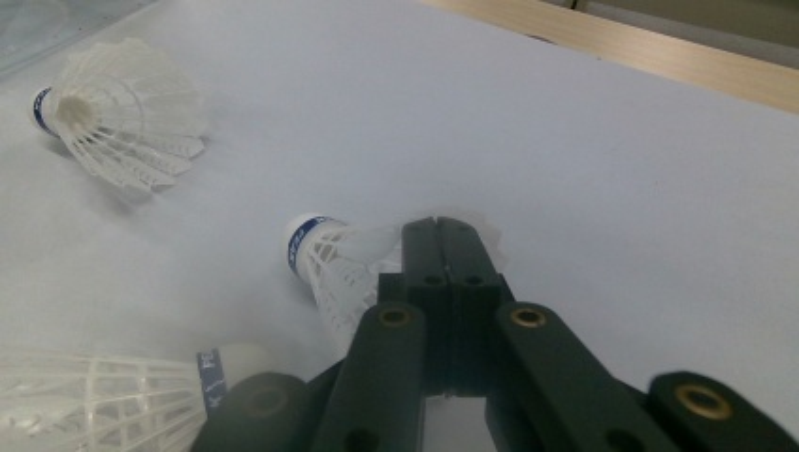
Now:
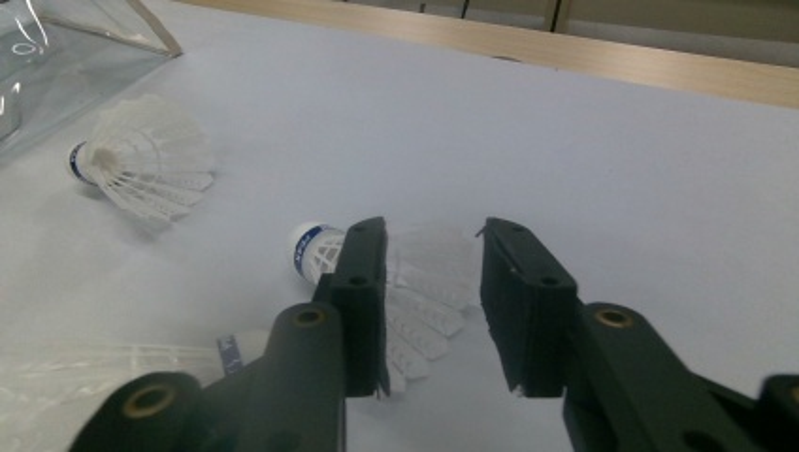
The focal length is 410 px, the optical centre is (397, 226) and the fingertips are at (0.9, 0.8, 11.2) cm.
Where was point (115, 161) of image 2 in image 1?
[90, 113]
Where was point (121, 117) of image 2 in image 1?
[98, 63]
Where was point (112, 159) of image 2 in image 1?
[85, 110]
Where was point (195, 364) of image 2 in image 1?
[167, 387]
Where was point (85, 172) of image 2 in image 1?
[51, 123]
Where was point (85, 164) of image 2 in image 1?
[51, 115]
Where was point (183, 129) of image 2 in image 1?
[173, 83]
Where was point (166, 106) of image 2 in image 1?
[153, 54]
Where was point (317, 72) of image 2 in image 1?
[328, 32]
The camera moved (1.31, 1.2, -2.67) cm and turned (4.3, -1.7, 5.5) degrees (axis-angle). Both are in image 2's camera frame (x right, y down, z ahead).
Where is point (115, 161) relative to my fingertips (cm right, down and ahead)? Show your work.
Same point in image 1: (90, 113)
Lens distortion: small
With the camera's turn undone = (90, 113) rotated by (-4.3, 1.7, -5.5) degrees = (105, 176)
Parallax in y = 176 - 161 = 15 px
Pixels from centre = 176 - 226 = -50 px
Depth = (focal length · move down - pixels from centre · move ahead) / parallax = (410 · 1.2 - (-50) · (-2.67)) / 15 = (492 - 133.5) / 15 = 358.5 / 15 = 23.9 cm
Right of the camera ≈ -16.6 cm
Down from the camera ≈ -3.9 cm
From the fingertips = (right, down, depth) - fingertips = (-16.6, -3.9, 23.9) - (0.9, 0.8, 11.2) = (-17.5, -4.7, 12.7) cm
Is that point where the fingertips would close? no
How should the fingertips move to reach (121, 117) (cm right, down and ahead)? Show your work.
Same point in image 1: (98, 63)
Lens distortion: small
With the camera's turn undone = (98, 63) rotated by (-4.3, 1.7, -5.5) degrees = (111, 128)
Parallax in y = 128 - 117 = 11 px
Pixels from centre = 128 - 226 = -98 px
Depth = (focal length · move down - pixels from centre · move ahead) / parallax = (410 · 1.2 - (-98) · (-2.67)) / 11 = (492 - 261.66) / 11 = 230.34 / 11 = 20.9 cm
Right of the camera = (x - centre x) · depth / focal length = (121 - 397) · 20.9 / 410 = -14.1 cm
Down from the camera = (y - centre y) · depth / focal length = (117 - 226) · 20.9 / 410 = -5.6 cm
From the fingertips = (right, down, depth) - fingertips = (-14.1, -5.6, 20.9) - (0.9, 0.8, 11.2) = (-15.0, -6.4, 9.7) cm
Is that point where the fingertips would close? no
